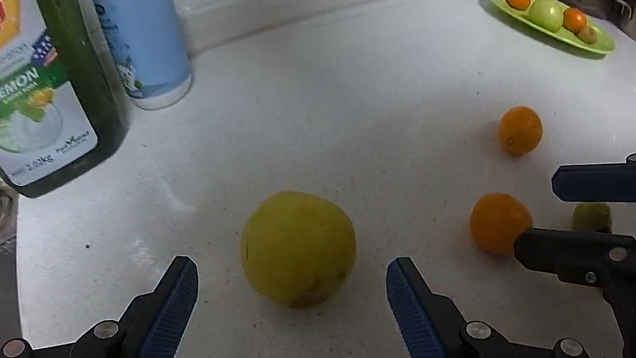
To swap the places of the green dish-soap bottle at (36, 115) and the yellow-green round fruit at (297, 244), which way in the image must the yellow-green round fruit at (297, 244) move, right or left?
Left.

If the robot finishes with the yellow-green round fruit at (297, 244) and moves on to the green dish-soap bottle at (36, 115), is its sideways motion in the image to the right or left?
Left.

